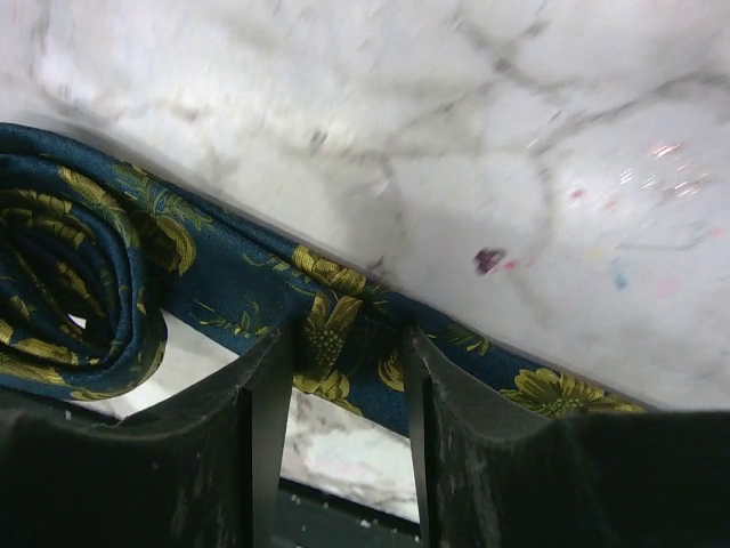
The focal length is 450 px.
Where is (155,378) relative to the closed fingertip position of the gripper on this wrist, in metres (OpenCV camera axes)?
(-0.088, 0.025, 0.047)

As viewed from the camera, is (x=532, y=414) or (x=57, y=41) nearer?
(x=532, y=414)

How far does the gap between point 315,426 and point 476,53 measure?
15.1 cm

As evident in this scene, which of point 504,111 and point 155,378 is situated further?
point 155,378

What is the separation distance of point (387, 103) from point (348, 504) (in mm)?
185

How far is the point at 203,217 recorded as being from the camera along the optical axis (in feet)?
0.451

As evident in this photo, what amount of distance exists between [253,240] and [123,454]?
0.102 metres

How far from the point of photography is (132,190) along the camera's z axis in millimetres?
135

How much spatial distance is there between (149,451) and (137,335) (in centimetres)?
9.4

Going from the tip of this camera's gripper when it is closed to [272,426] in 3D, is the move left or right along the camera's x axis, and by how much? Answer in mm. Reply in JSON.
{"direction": "left", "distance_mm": 18}

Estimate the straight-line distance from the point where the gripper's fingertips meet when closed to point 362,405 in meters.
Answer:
0.028

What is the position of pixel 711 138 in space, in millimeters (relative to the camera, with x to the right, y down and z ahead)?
(81, -33, 104)

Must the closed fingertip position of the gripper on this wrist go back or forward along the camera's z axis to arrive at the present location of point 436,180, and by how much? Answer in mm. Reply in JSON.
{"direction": "back", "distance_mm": 25}

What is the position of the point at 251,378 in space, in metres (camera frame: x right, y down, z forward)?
(-0.025, 0.022, 0.097)

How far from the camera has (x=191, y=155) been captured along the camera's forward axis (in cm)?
13.7

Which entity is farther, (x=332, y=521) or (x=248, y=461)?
(x=332, y=521)

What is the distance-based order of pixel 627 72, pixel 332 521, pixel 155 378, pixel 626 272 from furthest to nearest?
pixel 332 521, pixel 155 378, pixel 626 272, pixel 627 72

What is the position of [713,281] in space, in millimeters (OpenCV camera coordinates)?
(95, 1, 121)

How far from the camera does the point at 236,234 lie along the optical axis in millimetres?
139

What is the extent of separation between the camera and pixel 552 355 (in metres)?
0.145

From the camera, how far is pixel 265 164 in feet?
0.436

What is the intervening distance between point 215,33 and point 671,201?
0.126 meters

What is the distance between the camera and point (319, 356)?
0.478 ft

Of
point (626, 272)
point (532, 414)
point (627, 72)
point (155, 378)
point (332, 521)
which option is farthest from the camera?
point (332, 521)

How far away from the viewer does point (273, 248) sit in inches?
5.53

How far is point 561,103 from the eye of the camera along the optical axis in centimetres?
10.8
